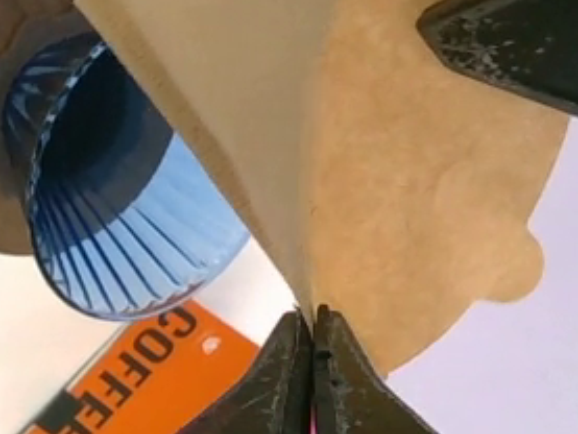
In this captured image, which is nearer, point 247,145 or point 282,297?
point 247,145

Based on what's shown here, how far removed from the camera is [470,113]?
16.9 cm

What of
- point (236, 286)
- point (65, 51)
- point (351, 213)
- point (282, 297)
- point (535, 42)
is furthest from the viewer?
point (282, 297)

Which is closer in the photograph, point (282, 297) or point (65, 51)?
point (65, 51)

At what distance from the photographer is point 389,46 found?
0.157 m

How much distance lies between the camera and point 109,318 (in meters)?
0.244

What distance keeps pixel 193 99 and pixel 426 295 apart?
66 mm

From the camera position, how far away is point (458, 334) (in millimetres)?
697

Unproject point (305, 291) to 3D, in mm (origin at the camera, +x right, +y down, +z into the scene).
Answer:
(3, 14, 157)

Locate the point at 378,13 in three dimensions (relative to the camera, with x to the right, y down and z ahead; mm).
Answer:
(17, -38, 153)

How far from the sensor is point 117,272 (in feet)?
0.853

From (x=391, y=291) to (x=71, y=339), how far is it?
1.052 feet

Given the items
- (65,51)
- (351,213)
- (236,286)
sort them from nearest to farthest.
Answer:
(351,213) → (65,51) → (236,286)

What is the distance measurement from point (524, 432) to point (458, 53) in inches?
22.77

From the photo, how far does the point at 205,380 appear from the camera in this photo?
0.461 meters

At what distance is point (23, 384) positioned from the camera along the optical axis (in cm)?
44.3

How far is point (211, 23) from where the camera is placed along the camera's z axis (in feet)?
0.517

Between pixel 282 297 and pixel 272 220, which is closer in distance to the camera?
pixel 272 220

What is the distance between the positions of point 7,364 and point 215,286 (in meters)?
0.153

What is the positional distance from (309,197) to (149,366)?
33.4 centimetres

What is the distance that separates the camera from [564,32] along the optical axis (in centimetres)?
13.8

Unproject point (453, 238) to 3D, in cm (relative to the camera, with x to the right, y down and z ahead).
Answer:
(3.6, 0.5, 17.9)

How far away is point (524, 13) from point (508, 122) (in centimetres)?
3.7
